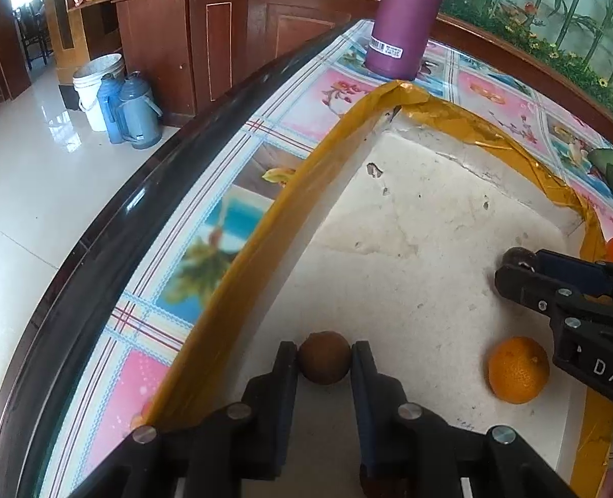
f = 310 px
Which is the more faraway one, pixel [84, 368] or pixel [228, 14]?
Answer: pixel [228, 14]
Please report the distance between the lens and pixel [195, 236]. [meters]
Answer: About 0.154 meters from the camera.
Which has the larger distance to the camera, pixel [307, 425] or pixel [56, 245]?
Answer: Probably pixel [56, 245].
